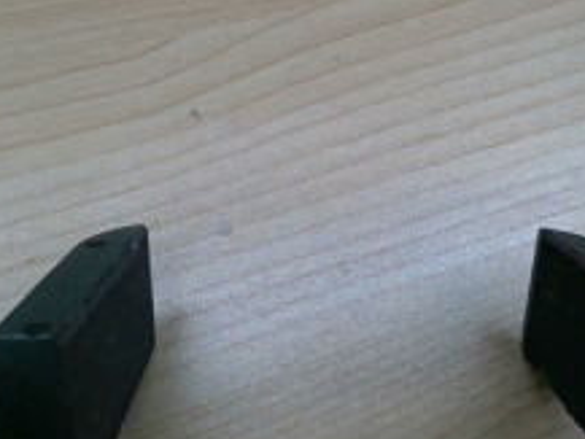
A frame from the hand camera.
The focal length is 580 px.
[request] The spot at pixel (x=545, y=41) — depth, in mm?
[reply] 146
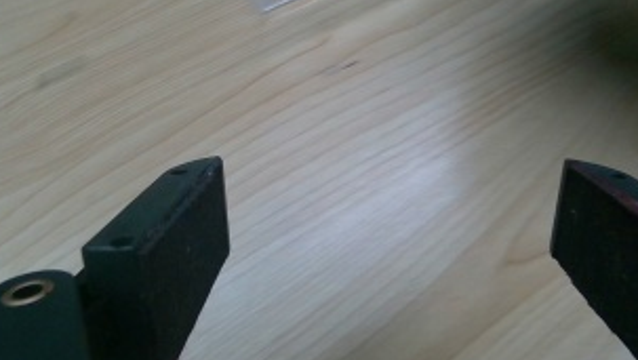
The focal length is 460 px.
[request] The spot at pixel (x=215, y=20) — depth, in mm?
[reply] 228
